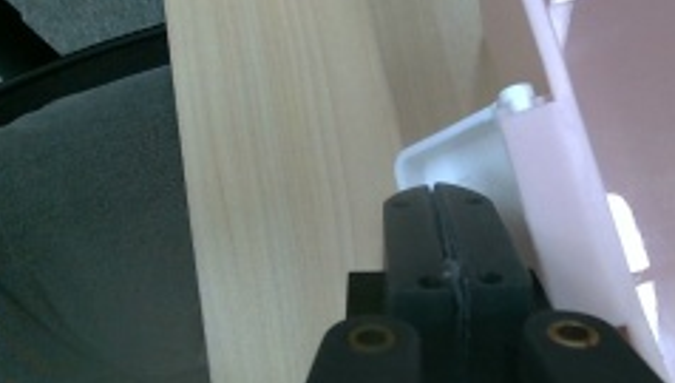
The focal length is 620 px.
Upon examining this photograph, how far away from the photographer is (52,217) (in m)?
0.34

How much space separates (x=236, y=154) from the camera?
0.24 meters

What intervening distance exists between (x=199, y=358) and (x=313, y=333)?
0.14m

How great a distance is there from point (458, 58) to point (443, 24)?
1.5 centimetres

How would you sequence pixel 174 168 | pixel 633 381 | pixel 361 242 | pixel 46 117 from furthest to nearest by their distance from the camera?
pixel 46 117, pixel 174 168, pixel 361 242, pixel 633 381

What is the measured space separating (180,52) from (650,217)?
191 millimetres

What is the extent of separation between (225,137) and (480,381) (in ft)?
0.60

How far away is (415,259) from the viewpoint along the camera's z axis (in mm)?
88

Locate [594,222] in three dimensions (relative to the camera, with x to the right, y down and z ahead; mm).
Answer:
(33, 4, 78)

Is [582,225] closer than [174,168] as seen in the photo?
Yes

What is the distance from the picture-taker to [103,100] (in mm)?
361

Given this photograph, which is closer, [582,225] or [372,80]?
[582,225]

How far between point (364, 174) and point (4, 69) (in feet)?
1.30

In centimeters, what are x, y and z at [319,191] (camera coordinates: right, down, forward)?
(-0.6, 0.0, 23.1)

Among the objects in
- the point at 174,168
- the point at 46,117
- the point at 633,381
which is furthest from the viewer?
the point at 46,117

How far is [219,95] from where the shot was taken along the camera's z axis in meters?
0.25

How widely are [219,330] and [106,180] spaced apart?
0.472 feet

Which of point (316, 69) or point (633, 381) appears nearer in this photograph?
point (633, 381)

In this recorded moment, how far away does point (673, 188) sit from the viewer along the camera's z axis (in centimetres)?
19.4

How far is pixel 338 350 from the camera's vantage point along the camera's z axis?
0.07 metres

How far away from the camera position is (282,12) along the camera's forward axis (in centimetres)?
25.0

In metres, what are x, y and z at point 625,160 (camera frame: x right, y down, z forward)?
(0.096, -0.010, 0.200)

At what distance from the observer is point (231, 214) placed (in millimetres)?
239
